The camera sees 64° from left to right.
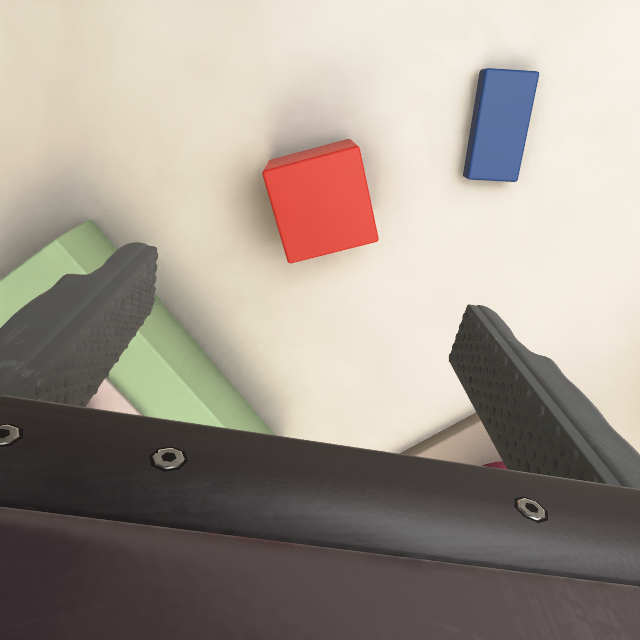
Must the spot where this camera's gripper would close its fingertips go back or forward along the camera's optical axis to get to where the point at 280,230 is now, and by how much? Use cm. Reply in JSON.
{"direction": "forward", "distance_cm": 13.3}

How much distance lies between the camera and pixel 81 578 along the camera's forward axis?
49mm

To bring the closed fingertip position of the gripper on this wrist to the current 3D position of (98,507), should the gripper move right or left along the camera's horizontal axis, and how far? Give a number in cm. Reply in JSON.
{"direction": "left", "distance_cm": 2.2}

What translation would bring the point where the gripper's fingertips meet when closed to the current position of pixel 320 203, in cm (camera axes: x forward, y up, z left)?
(12.7, 6.6, -0.3)

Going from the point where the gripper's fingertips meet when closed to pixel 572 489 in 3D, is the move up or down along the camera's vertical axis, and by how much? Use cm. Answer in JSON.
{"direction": "down", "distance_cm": 3.1}

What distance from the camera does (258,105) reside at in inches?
13.58

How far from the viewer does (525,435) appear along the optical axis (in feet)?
0.43

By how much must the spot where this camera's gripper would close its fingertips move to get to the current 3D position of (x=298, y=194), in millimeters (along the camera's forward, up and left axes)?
(125, 71, 10)

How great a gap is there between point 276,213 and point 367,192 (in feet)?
0.19

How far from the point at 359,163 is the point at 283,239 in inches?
2.56

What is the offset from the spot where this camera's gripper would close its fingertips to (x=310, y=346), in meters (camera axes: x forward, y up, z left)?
(0.233, -0.027, 0.005)

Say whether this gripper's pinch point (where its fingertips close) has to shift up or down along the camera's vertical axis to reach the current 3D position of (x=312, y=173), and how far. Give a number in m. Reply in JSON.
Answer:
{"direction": "up", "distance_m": 0.082}

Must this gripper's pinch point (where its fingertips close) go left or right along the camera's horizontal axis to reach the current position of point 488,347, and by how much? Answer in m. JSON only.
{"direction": "right", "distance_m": 0.057}

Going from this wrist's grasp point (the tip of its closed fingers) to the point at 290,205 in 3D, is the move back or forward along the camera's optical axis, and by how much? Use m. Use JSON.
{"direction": "forward", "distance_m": 0.127}

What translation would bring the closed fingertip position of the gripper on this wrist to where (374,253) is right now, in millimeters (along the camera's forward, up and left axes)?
(203, 45, -45)

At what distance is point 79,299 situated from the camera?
125 mm

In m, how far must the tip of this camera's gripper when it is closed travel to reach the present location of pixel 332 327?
0.23

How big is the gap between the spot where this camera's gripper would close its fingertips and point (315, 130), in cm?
20.9

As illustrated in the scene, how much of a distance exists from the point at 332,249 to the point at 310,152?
6.6 centimetres

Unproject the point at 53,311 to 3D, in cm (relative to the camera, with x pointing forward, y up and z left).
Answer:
(11.7, 0.2, 6.1)
